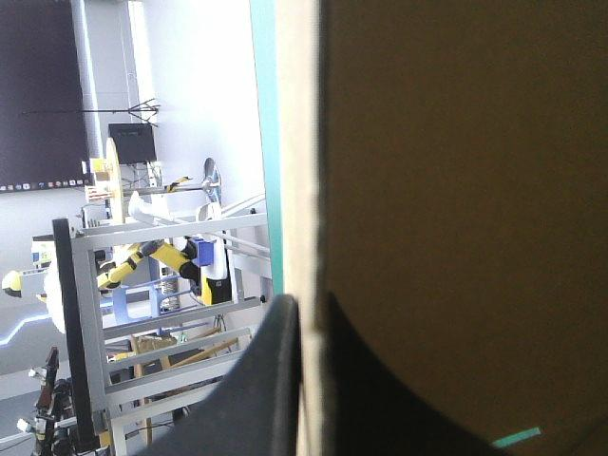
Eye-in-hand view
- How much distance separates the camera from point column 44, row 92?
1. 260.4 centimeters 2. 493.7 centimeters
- 2
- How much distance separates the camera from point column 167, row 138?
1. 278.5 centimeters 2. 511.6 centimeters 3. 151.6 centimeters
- 2
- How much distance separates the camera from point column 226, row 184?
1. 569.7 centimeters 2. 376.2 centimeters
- 2
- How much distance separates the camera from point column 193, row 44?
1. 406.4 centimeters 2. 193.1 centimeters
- 1
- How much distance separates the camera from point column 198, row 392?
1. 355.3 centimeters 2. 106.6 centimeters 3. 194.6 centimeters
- 3
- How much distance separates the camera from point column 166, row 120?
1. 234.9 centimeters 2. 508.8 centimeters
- 2
